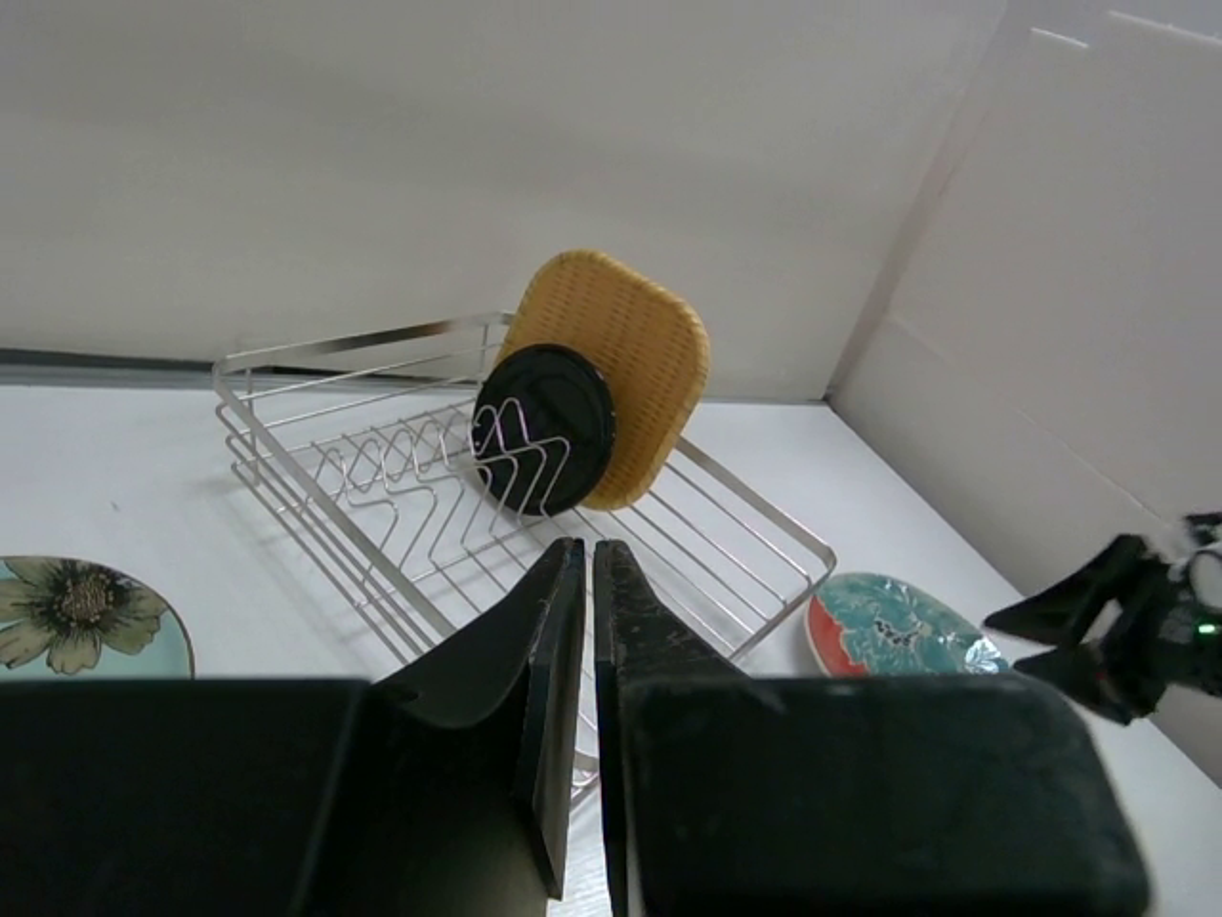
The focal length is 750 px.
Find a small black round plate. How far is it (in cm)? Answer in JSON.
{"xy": [545, 411], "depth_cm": 63.9}
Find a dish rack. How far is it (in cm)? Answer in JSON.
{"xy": [350, 428], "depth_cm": 70.3}
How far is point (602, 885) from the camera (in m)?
0.441
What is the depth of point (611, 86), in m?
0.715
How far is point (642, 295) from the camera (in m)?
0.618
